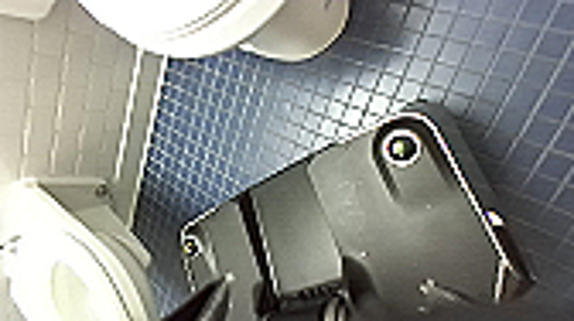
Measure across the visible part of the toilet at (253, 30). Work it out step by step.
Actual span ≈ 51.6 cm
Edge pixels: (114, 30), (339, 30)
Span in pixels = 339 − 114 = 225 px
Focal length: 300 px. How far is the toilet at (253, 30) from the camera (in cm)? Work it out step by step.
Distance = focal length × actual span ÷ span in pixels = 300 × 51.6 ÷ 225 = 68.8 cm
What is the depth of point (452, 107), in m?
0.67
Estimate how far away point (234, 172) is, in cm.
102.1
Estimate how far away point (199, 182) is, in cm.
111.1
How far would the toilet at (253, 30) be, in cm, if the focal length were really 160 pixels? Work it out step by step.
Distance = focal length × actual span ÷ span in pixels = 160 × 51.6 ÷ 225 = 36.7 cm
